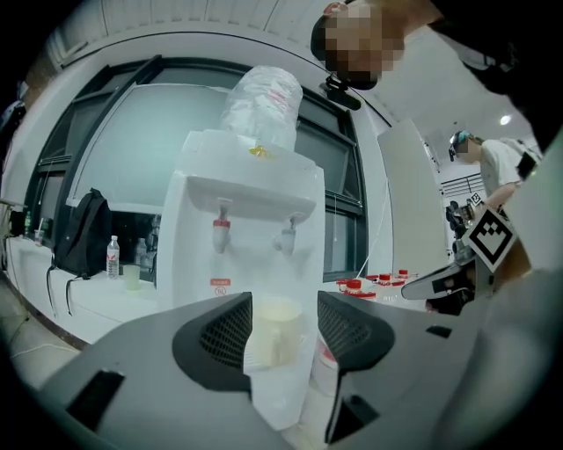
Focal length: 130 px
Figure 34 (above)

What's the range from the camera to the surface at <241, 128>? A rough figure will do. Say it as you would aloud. two hundred fifty-six millimetres
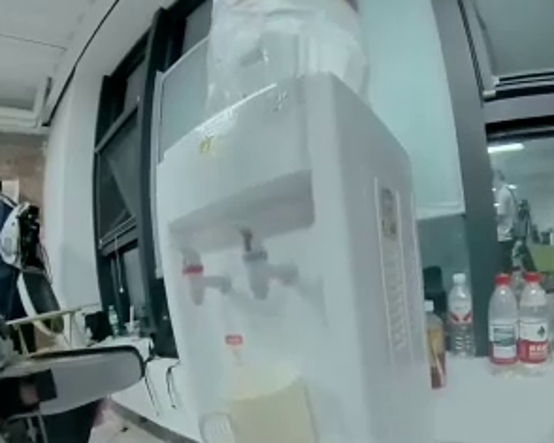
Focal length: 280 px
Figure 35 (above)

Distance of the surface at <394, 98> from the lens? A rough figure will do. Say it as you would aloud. eight hundred sixty-five millimetres
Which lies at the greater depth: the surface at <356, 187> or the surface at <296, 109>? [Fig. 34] the surface at <356, 187>
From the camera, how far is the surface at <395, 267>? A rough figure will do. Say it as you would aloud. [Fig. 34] eight hundred fifty-five millimetres
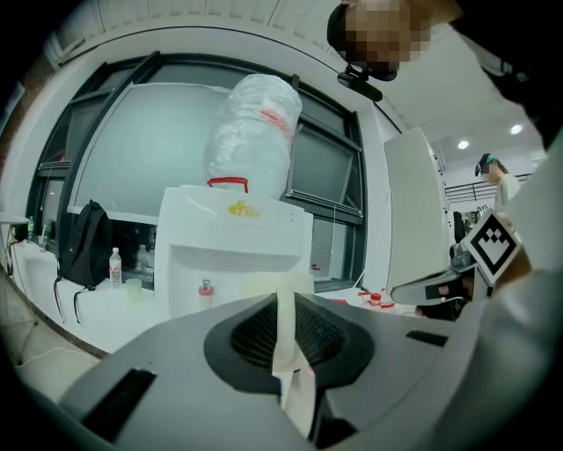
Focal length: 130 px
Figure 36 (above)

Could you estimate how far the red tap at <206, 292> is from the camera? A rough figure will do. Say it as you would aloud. one hundred seventy-two millimetres
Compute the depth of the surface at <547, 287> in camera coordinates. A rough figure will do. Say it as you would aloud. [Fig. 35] five hundred fifty-seven millimetres
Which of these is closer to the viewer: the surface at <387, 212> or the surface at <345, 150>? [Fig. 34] the surface at <387, 212>
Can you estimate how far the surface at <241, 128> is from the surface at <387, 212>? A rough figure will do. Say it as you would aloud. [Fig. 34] one thousand two hundred forty-six millimetres
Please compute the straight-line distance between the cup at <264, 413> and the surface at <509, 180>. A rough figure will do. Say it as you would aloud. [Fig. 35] eight hundred eighty-three millimetres
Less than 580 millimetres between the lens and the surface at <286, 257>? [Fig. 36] yes
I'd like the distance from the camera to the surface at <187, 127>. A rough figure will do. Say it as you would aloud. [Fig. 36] six hundred ninety-five millimetres
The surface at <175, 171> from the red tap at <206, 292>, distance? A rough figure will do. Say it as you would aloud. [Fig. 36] eight hundred eighty-five millimetres
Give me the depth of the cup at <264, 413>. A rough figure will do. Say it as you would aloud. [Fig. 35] two hundred thirty-seven millimetres
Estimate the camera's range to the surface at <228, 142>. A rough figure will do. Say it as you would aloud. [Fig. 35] three hundred thirty-seven millimetres
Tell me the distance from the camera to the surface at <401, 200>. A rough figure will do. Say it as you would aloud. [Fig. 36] eight hundred seventy millimetres
